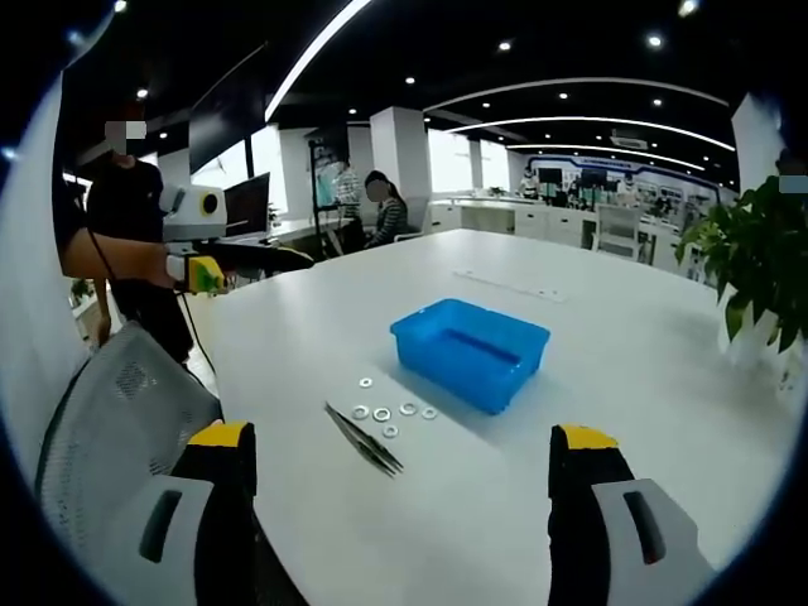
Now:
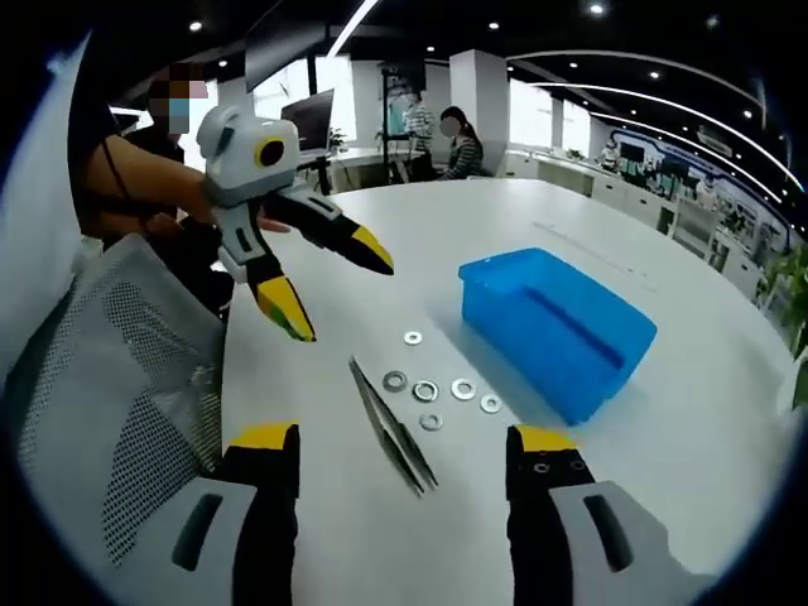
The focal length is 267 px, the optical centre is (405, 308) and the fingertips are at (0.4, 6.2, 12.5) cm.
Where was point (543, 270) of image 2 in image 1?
[455, 314]
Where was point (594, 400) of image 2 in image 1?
[504, 394]
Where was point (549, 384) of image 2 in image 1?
[468, 391]
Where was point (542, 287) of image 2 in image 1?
[456, 326]
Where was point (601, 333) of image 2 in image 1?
[506, 347]
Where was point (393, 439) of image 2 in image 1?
[366, 445]
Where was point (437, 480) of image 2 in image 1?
[402, 465]
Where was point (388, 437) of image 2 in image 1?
[362, 445]
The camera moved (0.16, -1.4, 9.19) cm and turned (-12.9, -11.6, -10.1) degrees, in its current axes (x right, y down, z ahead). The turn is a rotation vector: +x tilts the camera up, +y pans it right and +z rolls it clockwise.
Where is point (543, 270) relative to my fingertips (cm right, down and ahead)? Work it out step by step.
Same point in image 1: (455, 314)
Lens distortion: too large to triangulate
Depth ≈ 27.3 cm
Right of the camera ≈ 15.7 cm
Down from the camera ≈ -4.3 cm
From the fingertips = (right, down, depth) - fingertips = (15.7, -4.3, 27.3) - (0.4, 6.2, 12.5) = (15.3, -10.5, 14.8) cm
Between the fingers? no
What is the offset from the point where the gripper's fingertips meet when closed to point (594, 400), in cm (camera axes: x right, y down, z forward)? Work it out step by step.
Same point in image 1: (504, 394)
Lens distortion: too large to triangulate
Depth ≈ 13.4 cm
Right of the camera ≈ 12.2 cm
Down from the camera ≈ 6.0 cm
From the fingertips = (right, down, depth) - fingertips = (12.2, 6.0, 13.4) - (0.4, 6.2, 12.5) = (11.8, -0.2, 0.9) cm
Between the fingers? no
